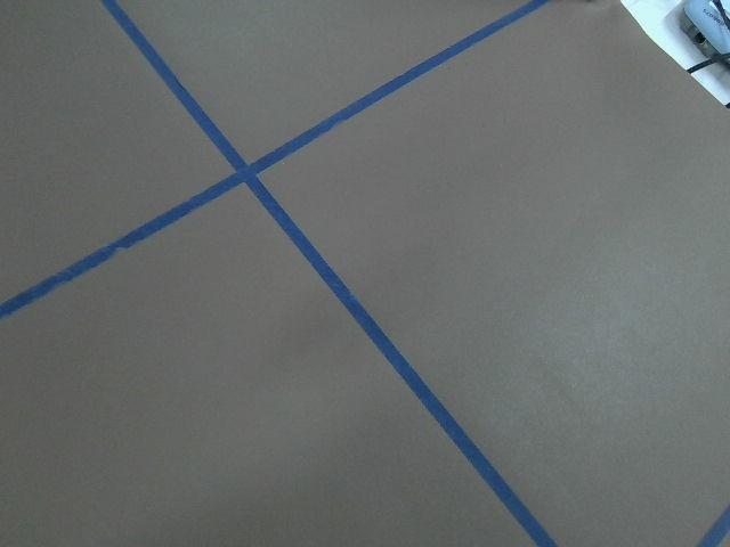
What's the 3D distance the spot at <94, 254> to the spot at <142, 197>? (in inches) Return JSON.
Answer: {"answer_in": 2.0}
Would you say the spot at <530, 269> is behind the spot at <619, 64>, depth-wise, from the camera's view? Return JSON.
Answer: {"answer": false}
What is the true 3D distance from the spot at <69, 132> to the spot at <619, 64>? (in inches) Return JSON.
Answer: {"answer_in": 18.5}
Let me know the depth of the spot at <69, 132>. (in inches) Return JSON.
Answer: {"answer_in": 15.0}
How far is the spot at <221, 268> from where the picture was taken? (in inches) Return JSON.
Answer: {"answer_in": 14.2}
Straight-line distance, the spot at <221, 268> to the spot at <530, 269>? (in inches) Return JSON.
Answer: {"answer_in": 8.8}
